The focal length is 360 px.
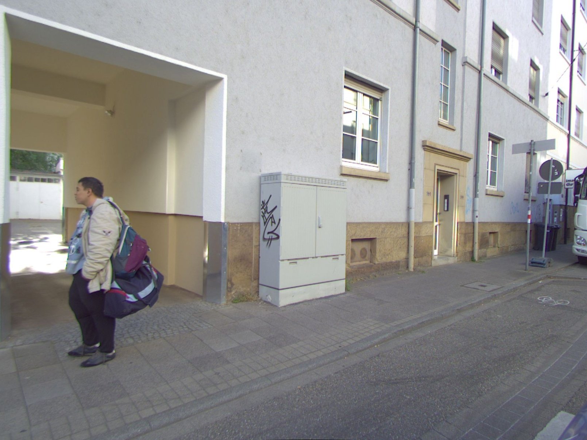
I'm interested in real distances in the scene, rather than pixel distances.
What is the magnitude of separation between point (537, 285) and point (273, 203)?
5.92 meters

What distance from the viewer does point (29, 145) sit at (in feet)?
39.9

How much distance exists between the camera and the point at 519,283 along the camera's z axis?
283 inches

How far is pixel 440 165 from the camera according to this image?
9.05 meters

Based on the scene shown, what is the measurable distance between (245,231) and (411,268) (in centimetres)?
444

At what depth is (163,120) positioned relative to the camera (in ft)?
21.1

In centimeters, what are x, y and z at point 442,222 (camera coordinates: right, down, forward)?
(420, 7, 1006)

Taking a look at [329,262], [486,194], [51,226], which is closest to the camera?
[329,262]

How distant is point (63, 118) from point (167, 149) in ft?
29.1

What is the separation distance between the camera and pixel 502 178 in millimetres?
12085

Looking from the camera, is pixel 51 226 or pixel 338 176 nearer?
pixel 338 176

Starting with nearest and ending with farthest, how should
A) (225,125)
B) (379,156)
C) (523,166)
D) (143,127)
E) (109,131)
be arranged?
1. (225,125)
2. (143,127)
3. (379,156)
4. (109,131)
5. (523,166)

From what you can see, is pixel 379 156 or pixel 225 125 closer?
pixel 225 125

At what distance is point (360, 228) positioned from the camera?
23.2ft

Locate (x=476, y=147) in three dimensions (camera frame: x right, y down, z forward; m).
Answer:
(5.39, -2.05, 10.46)

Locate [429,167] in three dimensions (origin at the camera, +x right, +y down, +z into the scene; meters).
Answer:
(3.35, -1.25, 8.76)

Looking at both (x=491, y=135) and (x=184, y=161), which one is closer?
(x=184, y=161)

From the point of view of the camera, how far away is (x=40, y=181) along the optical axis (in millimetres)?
25028

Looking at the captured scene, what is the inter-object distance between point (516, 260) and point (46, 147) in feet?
50.1

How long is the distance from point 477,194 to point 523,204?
430 centimetres

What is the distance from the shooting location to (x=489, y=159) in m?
11.1

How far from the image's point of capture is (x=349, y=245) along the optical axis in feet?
22.5

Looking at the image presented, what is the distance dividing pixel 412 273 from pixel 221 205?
4511 mm
